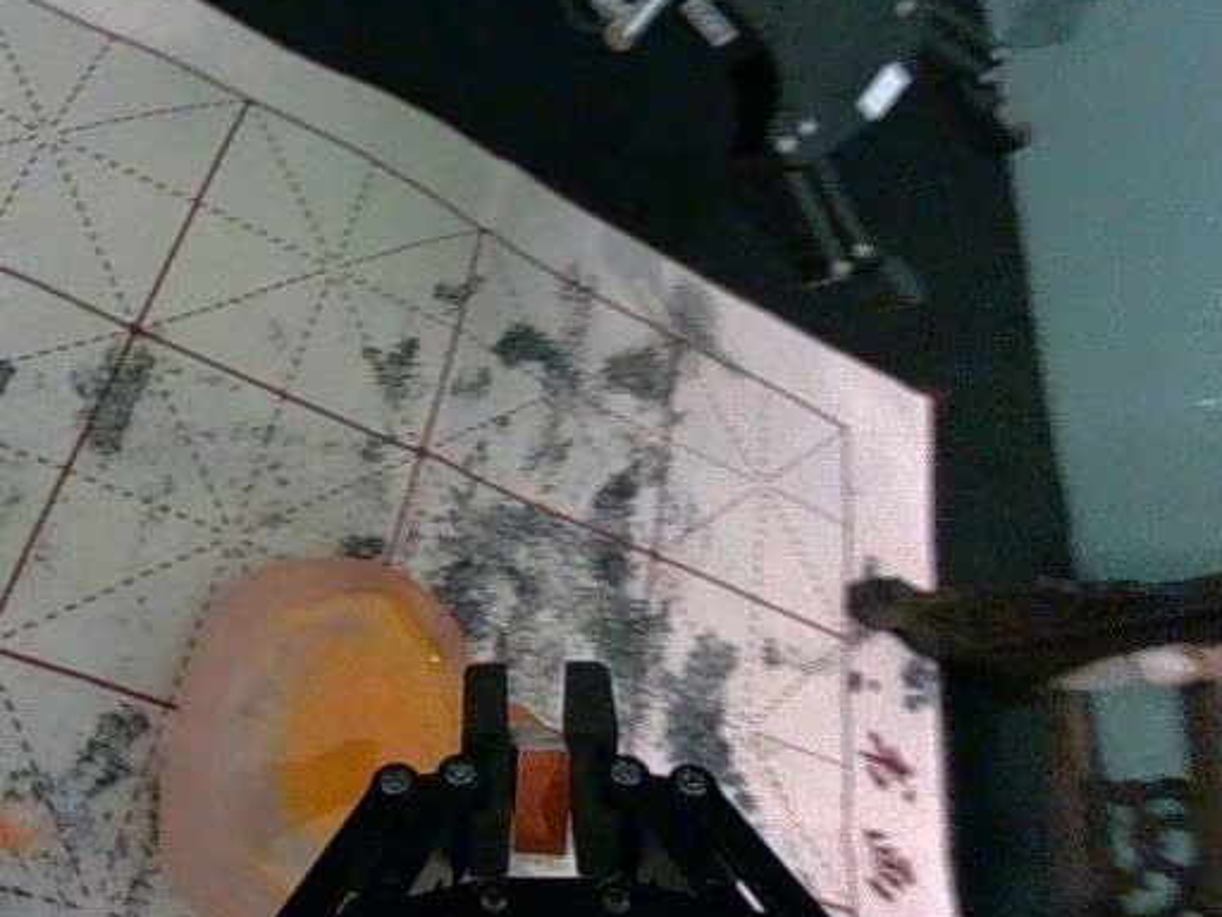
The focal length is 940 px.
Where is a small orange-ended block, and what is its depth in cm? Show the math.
Location: (540, 817)
Opposite edges: (539, 853), (545, 746)
Apparent span = √((545 − 539)² + (853 − 746)²) = 107 px
Actual span ≈ 1.8 cm
Distance = focal length × actual span ÷ apparent span = 940 × 1.8 ÷ 107 = 15.8 cm
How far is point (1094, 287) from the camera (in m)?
0.530
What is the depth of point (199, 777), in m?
0.239
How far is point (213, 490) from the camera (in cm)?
27.9
